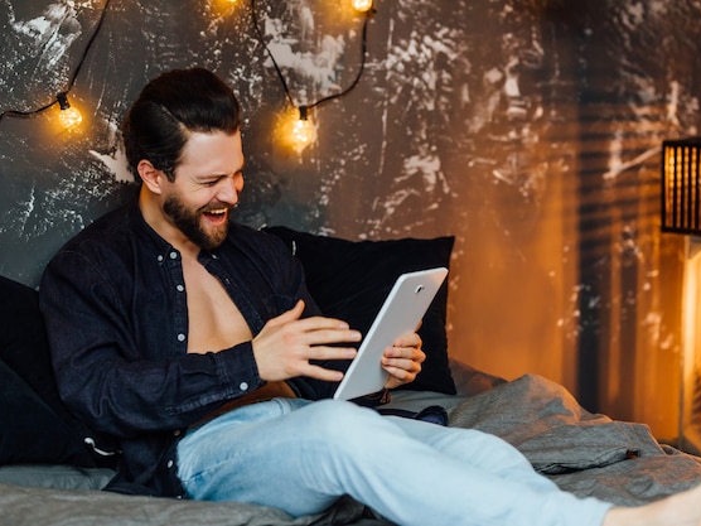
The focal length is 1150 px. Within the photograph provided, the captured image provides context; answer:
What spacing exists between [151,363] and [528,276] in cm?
176

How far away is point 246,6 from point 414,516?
5.46 feet

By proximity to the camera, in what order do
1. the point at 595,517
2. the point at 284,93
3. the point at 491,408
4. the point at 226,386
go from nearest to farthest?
the point at 595,517
the point at 226,386
the point at 491,408
the point at 284,93

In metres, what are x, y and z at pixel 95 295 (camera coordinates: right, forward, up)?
(-0.46, 2.07, -0.06)

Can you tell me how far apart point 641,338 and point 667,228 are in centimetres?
48

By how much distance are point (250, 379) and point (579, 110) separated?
192 cm

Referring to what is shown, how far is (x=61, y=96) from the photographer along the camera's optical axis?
259 centimetres

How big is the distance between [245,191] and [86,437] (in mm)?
1009

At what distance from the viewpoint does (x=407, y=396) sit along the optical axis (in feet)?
8.59

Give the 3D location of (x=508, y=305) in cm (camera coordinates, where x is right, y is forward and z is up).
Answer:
(48, 347, -13)

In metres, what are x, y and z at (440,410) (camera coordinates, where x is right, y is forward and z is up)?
(0.17, 2.14, -0.27)

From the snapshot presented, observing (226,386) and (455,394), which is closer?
(226,386)

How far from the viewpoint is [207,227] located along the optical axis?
2.26 meters

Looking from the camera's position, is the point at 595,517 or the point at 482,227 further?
the point at 482,227

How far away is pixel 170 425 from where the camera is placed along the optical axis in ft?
6.46

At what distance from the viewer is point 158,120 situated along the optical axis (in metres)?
2.22

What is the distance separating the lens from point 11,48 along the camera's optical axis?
8.36ft

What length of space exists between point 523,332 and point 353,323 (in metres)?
1.01

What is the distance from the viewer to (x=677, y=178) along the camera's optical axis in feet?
11.0

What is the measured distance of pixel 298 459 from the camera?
5.70 ft

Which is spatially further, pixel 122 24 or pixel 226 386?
pixel 122 24

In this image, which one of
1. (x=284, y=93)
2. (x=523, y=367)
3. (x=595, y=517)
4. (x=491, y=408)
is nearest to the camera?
(x=595, y=517)

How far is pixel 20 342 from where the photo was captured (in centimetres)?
218
